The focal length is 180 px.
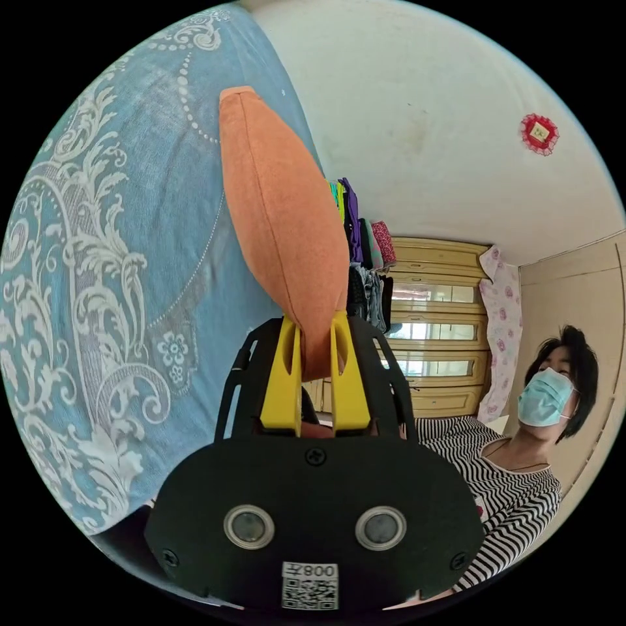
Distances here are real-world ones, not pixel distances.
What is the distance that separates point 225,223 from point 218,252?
0.053 metres

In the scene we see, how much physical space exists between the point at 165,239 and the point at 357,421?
0.259 metres

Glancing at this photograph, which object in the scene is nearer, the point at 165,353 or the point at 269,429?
the point at 269,429

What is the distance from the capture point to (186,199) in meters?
0.180

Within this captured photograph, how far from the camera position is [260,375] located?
0.080 m

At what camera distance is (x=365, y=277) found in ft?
4.267

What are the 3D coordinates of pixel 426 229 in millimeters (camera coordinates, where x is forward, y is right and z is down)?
(1664, 1214, -981)

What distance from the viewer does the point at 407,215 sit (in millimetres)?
1456

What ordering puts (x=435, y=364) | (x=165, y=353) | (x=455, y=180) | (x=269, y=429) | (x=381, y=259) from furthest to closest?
(x=435, y=364) → (x=381, y=259) → (x=455, y=180) → (x=165, y=353) → (x=269, y=429)

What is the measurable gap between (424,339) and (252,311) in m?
2.130

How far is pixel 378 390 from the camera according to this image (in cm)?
7.3

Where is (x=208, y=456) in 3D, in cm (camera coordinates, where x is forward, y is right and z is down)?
(4.4, -3.5, 4.5)

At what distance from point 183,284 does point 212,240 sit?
0.087 meters

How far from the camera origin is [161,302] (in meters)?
0.171

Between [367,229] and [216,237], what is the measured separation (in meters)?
1.467

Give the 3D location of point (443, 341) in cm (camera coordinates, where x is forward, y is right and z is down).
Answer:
(188.3, 151.4, 26.0)

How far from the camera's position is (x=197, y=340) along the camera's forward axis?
0.230m

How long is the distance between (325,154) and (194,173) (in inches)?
40.81

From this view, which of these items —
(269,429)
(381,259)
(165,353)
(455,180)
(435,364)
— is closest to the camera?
(269,429)

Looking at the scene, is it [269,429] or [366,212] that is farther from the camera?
[366,212]

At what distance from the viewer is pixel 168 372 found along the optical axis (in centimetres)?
18.0

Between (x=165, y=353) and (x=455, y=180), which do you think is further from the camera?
(x=455, y=180)

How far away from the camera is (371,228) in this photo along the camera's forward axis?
57.54 inches
